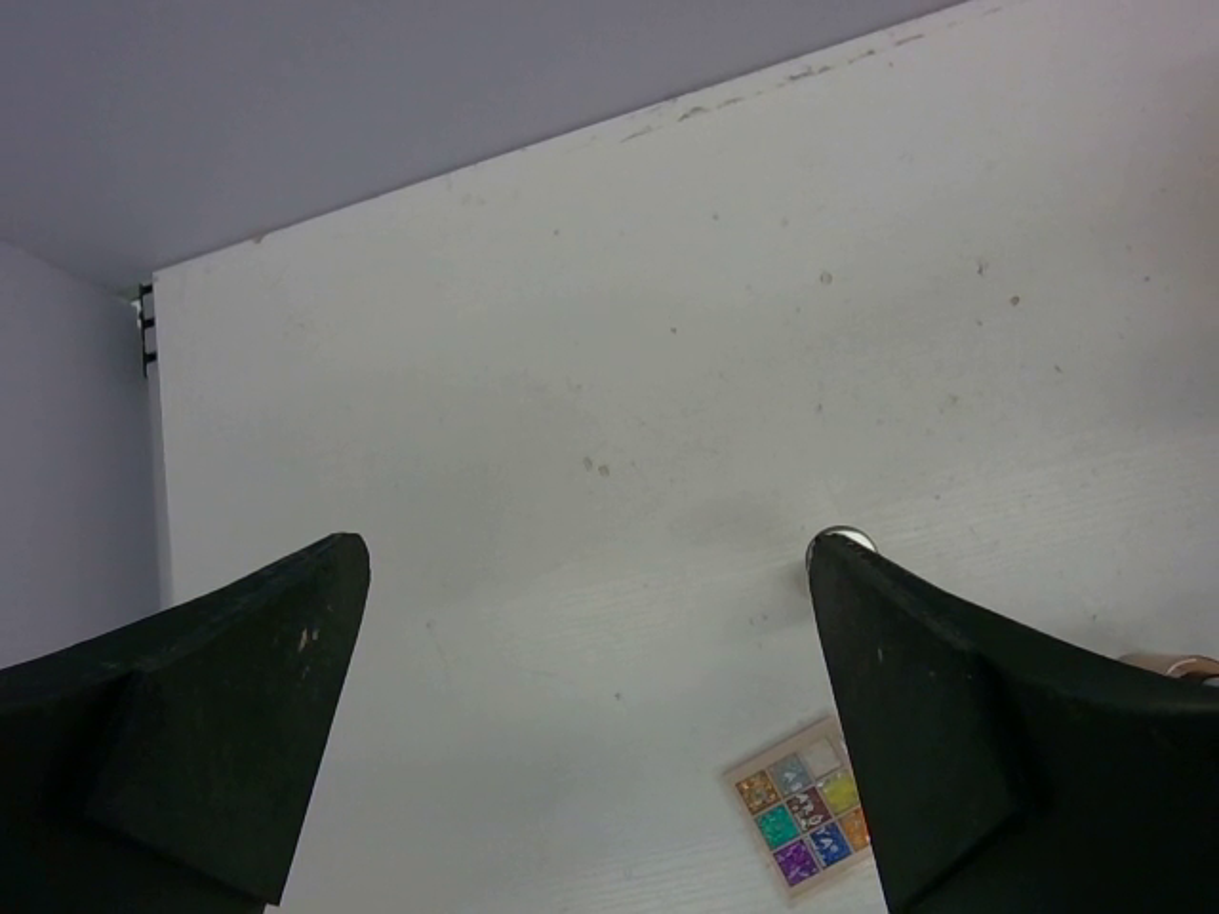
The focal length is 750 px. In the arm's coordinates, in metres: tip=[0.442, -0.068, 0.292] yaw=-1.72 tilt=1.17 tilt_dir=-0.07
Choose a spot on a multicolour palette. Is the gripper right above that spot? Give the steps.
Multicolour palette: pixel (797, 794)
Spot straight below the gripper: (706, 630)
Gap right in the picture ≈ 0.044 m
Gap up in the picture ≈ -0.087 m
Picture right, in the arm's axes = (cos(yaw), sin(yaw)) = (cos(-1.72), sin(-1.72)) = (-0.149, -0.989)
Picture up, in the arm's axes = (-sin(yaw), cos(yaw)) = (0.989, -0.149)
Move = gap right × picture right + gap up × picture up = 0.044 × (-0.149, -0.989) + (-0.087) × (0.989, -0.149) = (-0.093, -0.031) m
Target = tip + move = (0.442, -0.068) + (-0.093, -0.031) = (0.349, -0.099) m
Distance to move = √((-0.093)² + (-0.031)²) = 0.098 m
Lined up (within 0.02 m)? 0.098 ≥ 0.02, so no
